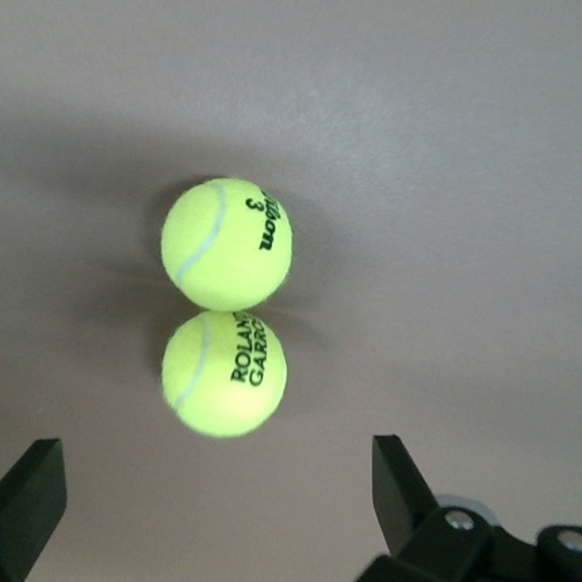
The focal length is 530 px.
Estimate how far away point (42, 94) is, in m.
0.288
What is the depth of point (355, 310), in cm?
31.8
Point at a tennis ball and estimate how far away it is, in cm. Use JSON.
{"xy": [228, 233], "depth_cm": 24.4}
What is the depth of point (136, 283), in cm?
31.1
